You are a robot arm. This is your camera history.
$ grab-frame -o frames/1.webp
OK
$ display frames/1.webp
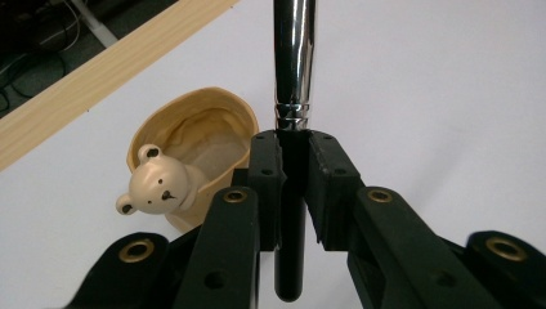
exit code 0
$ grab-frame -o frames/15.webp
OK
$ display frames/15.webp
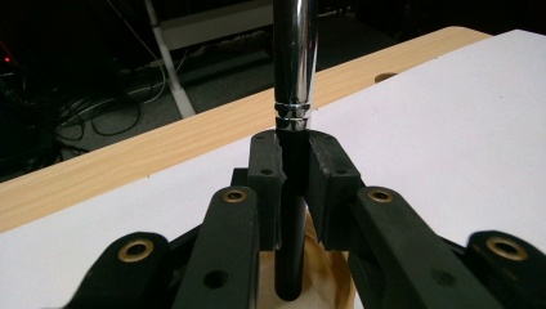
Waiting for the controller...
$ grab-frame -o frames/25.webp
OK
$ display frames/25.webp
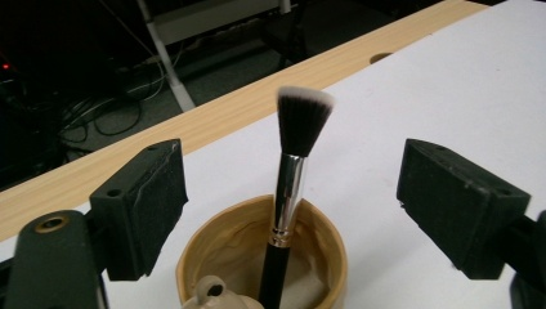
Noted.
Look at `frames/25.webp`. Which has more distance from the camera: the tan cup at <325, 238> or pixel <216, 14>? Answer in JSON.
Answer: {"estimate": "pixel <216, 14>"}
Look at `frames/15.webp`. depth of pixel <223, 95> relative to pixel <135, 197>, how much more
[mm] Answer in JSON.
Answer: {"estimate_mm": 1264}
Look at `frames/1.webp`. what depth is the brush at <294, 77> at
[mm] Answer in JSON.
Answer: {"estimate_mm": 75}
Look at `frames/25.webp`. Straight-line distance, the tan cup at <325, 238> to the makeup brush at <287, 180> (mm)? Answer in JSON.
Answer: {"estimate_mm": 35}
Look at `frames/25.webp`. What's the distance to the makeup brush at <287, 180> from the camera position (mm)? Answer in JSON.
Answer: {"estimate_mm": 130}
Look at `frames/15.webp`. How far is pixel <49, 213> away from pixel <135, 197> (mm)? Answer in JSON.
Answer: {"estimate_mm": 81}
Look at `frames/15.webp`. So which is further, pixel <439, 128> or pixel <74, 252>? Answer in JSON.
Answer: {"estimate": "pixel <439, 128>"}
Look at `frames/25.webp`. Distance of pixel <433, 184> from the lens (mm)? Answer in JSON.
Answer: {"estimate_mm": 88}
